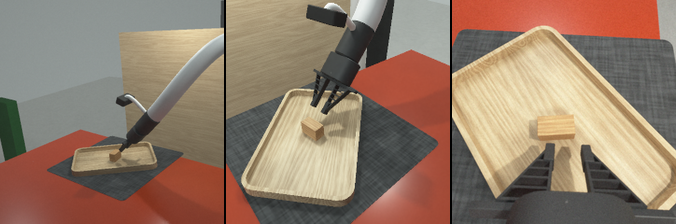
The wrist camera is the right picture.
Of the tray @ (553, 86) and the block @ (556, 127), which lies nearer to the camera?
block
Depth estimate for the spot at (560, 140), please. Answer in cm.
22.4
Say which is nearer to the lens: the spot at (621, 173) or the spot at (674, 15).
spot at (621, 173)
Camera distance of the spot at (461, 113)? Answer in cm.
23.6
